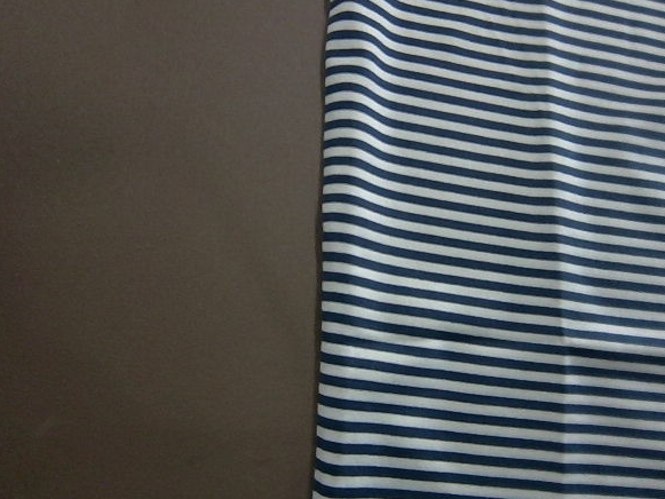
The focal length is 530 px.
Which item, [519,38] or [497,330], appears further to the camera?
[519,38]

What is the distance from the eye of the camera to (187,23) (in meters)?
0.184

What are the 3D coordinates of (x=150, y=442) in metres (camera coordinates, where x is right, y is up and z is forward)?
(-0.056, -0.059, 0.163)

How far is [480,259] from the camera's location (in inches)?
7.31

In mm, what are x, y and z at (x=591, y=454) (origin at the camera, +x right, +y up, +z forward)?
(88, -70, 180)

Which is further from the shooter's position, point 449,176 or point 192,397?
point 449,176

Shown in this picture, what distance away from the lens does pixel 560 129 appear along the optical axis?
7.87 inches

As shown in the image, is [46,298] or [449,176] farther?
[449,176]

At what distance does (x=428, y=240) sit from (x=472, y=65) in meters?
0.071

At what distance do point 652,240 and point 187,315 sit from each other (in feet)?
0.559

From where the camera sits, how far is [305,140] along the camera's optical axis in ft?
0.604

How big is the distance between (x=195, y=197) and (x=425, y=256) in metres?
0.080

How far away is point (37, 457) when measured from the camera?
6.24 inches

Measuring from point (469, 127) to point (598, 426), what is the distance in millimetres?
114

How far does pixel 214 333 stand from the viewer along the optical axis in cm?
17.0

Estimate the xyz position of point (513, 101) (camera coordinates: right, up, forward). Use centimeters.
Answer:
(6.8, 5.6, 19.9)

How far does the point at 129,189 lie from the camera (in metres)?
0.173

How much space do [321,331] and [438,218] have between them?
0.057m

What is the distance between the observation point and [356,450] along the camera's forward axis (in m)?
0.170

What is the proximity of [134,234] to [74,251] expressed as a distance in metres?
0.019

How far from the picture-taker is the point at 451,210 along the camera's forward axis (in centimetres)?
18.8
